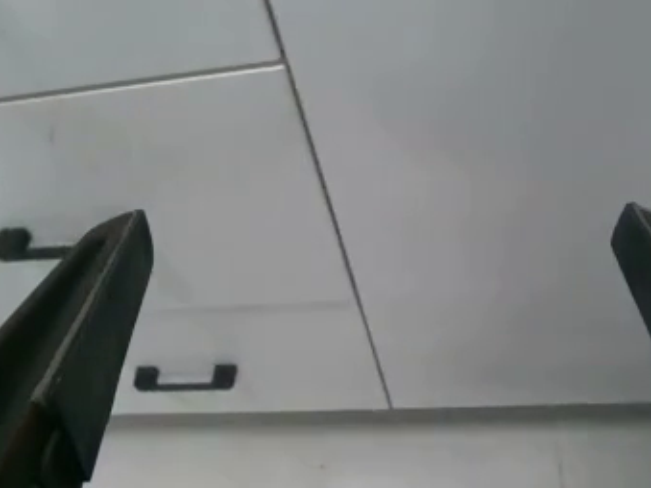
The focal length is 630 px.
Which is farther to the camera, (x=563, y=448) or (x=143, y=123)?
(x=563, y=448)

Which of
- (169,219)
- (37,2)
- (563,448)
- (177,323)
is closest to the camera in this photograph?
(37,2)

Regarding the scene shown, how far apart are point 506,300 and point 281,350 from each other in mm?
194

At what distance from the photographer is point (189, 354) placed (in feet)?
1.84

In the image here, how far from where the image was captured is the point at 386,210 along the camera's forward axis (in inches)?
14.99

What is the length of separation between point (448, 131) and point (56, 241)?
0.28 metres

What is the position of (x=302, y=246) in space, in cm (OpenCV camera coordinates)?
(-1.6, 0.2, 41.5)

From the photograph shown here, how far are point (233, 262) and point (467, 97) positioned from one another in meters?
0.20

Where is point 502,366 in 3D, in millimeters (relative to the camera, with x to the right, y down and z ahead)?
(151, 105, 539)

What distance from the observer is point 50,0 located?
0.28m

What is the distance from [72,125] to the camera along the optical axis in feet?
1.13

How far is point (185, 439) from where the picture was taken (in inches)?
29.96

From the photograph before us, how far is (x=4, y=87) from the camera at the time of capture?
1.077 ft

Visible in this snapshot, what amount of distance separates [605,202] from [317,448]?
1.545 feet

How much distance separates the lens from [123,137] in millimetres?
348

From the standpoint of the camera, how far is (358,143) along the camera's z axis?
1.108ft

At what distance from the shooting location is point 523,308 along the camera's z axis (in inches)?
18.18

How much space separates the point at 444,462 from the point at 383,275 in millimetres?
340

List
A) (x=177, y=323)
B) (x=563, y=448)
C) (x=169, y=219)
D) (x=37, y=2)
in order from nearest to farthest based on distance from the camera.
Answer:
(x=37, y=2) < (x=169, y=219) < (x=177, y=323) < (x=563, y=448)

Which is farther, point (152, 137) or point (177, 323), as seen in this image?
point (177, 323)

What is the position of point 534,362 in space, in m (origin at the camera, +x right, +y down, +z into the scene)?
(0.178, 0.101, 0.533)

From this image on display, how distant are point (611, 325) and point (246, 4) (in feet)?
1.20

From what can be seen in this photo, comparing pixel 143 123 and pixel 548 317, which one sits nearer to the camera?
pixel 143 123
